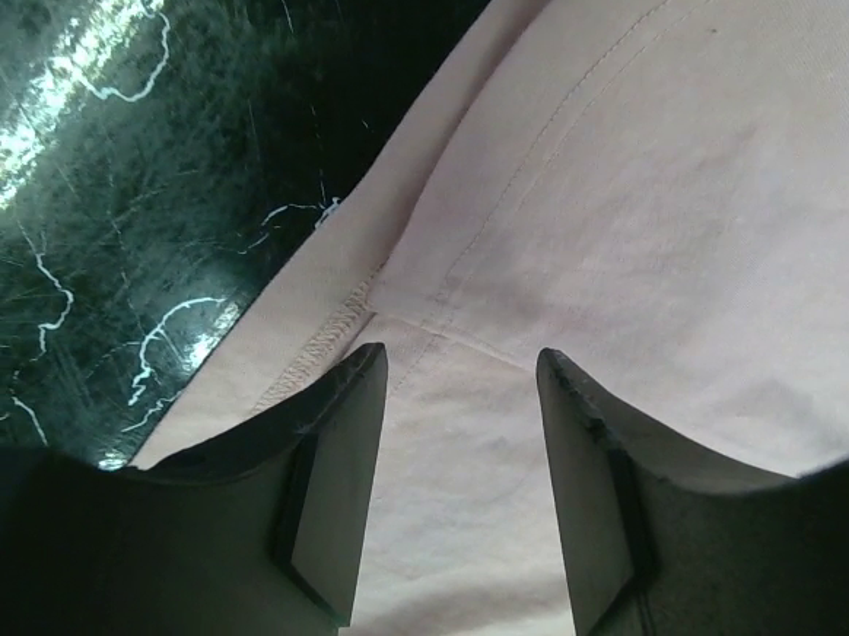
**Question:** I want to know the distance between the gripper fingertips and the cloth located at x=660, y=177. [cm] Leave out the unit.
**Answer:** 7.9

